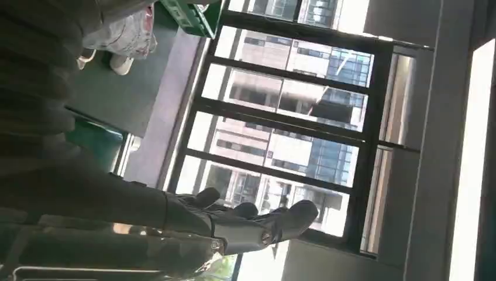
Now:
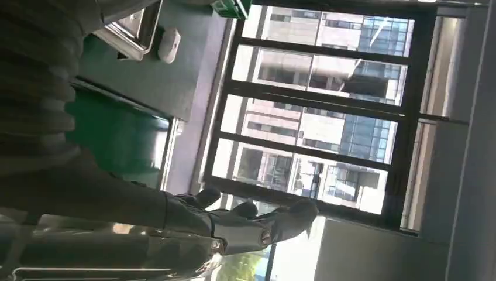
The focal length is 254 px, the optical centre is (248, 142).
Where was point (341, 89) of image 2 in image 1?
[310, 113]
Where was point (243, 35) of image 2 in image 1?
[216, 54]
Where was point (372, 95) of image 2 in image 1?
[338, 121]
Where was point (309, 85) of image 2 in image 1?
[278, 107]
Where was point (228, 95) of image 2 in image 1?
[198, 112]
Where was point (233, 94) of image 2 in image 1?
[202, 111]
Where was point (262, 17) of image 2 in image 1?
[237, 39]
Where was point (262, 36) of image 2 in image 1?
[236, 57]
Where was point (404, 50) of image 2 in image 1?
[366, 81]
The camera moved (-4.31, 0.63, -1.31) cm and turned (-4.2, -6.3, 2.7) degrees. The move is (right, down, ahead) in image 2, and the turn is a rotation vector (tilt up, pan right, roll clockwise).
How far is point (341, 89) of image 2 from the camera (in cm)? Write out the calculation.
Match in image 1: (310, 113)
Lens distortion: small
With the camera's turn undone = (310, 113) rotated by (4.2, 6.3, -2.7) degrees = (339, 89)
Disparity in x = 339 − 341 = -2 px, too small to triangulate
Depth by eye ≈ 277.3 cm
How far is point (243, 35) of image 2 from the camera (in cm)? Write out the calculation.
Match in image 1: (216, 54)
Lens distortion: small
With the camera's turn undone = (216, 54) rotated by (4.2, 6.3, -2.7) degrees = (239, 34)
Disparity in x = 239 − 243 = -4 px, too small to triangulate
Depth by eye ≈ 316.9 cm
